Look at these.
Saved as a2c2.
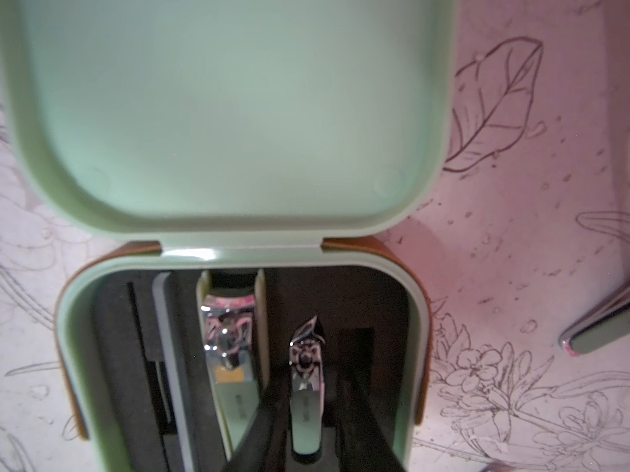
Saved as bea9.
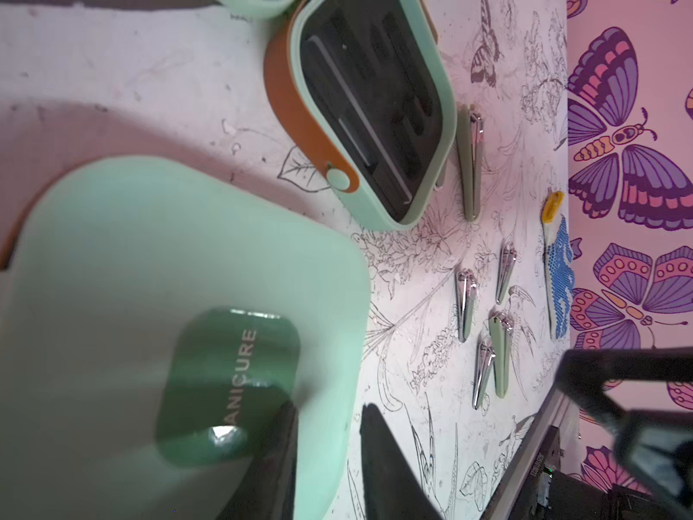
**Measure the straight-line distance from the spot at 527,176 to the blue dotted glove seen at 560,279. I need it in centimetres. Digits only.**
18.3

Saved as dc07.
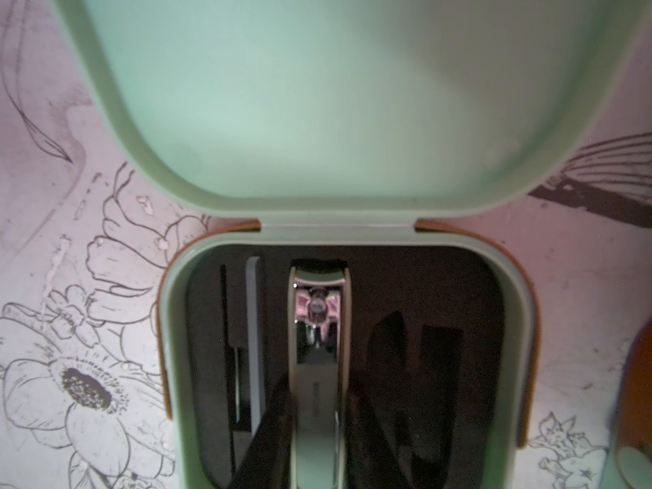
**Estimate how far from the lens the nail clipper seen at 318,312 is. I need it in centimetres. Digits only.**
8.1

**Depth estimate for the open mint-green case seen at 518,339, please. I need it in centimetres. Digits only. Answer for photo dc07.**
8.7

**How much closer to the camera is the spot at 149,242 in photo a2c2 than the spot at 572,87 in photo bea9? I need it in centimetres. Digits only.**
46.6

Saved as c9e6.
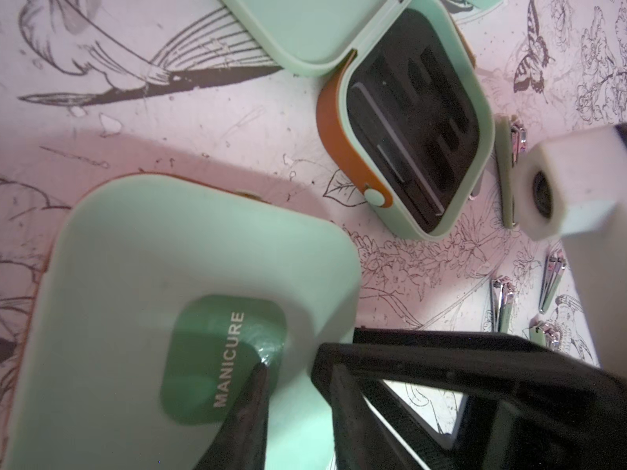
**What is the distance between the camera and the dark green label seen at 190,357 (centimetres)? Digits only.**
8.2

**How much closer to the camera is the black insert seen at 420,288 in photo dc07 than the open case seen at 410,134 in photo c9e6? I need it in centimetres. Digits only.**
6.1

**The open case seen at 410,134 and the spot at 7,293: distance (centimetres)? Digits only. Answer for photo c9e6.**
18.1

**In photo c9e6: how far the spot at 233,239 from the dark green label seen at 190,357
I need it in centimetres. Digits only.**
3.7

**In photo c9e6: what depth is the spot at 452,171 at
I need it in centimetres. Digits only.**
16.9

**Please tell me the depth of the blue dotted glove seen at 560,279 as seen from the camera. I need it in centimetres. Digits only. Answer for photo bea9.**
45.7

